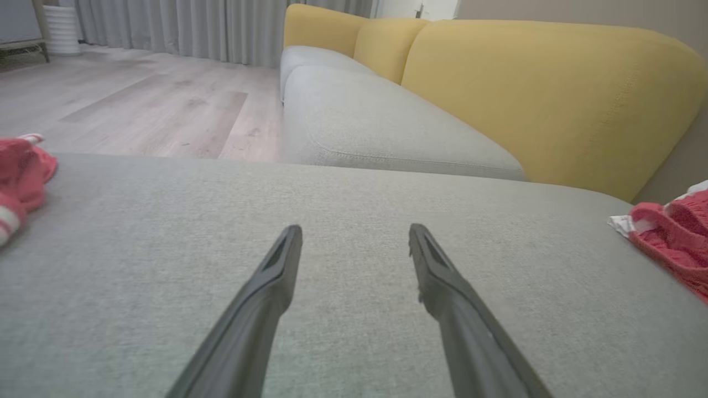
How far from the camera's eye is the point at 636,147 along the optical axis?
22.91 inches

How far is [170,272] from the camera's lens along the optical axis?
16.5 centimetres

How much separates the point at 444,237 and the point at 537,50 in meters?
0.77

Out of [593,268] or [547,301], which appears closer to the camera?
[547,301]

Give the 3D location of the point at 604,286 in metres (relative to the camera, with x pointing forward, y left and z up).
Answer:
(0.229, -0.219, -0.066)

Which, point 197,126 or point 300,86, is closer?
point 300,86

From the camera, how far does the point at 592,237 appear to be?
304 mm

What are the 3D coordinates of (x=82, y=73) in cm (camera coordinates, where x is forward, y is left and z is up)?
(177.3, 190.1, 96.7)

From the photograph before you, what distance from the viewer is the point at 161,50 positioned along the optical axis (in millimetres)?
2863

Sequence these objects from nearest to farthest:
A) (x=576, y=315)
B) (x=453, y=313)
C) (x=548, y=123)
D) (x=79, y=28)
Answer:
(x=453, y=313) < (x=576, y=315) < (x=548, y=123) < (x=79, y=28)

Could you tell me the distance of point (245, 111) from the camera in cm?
166.0

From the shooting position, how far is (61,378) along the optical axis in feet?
0.36

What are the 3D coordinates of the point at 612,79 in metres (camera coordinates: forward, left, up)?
(0.537, -0.540, 0.277)

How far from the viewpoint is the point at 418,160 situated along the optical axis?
555 millimetres

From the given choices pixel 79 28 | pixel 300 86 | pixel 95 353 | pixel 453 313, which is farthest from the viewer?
pixel 79 28

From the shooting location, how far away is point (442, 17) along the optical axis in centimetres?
168.1

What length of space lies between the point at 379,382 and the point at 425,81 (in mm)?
1350

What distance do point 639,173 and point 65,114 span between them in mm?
2178

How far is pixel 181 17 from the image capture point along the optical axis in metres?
2.75

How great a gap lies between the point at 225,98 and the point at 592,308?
2.11 m

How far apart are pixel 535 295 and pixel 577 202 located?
295 millimetres

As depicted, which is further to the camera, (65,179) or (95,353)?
(65,179)

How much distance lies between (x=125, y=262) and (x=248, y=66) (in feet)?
11.39
